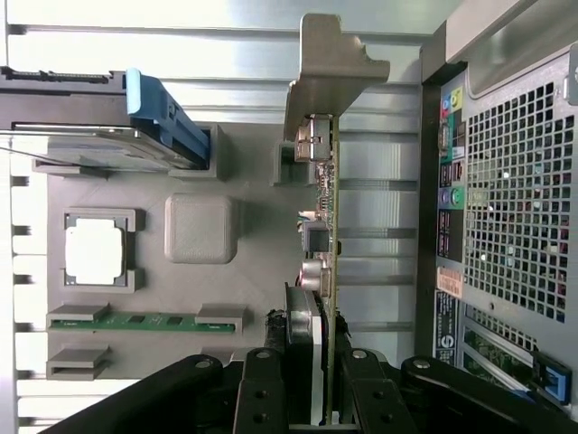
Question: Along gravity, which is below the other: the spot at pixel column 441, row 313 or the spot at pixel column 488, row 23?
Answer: The spot at pixel column 441, row 313

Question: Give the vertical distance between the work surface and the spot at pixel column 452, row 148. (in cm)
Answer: 4.2 cm

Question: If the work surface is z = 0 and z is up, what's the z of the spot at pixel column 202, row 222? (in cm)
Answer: 14.3 cm

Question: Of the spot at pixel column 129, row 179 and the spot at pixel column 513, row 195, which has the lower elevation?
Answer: The spot at pixel column 129, row 179

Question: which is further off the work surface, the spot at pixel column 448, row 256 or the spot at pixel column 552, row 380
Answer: The spot at pixel column 552, row 380

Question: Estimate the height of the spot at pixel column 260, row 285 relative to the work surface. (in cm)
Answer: 0.0 cm

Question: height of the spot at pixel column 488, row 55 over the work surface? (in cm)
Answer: 7.1 cm

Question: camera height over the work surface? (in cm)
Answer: 29.0 cm

